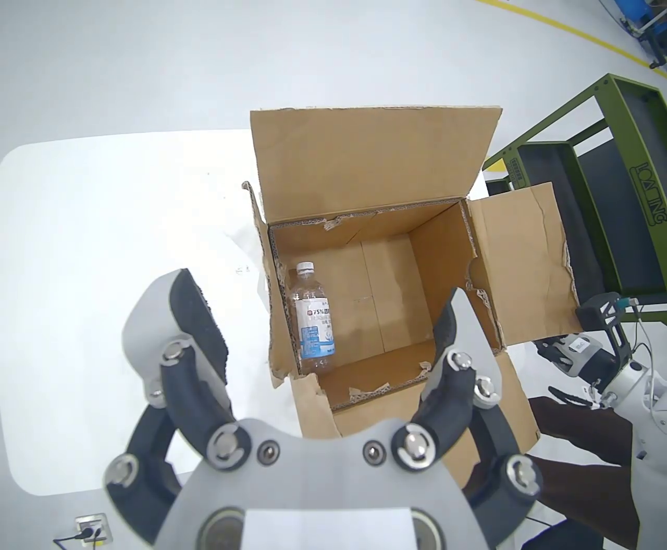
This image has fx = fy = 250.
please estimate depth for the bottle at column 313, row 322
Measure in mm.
395 mm

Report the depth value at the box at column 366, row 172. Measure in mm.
296 mm

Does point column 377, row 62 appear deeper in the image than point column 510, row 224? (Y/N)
Y

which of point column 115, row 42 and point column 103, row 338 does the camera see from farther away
point column 115, row 42

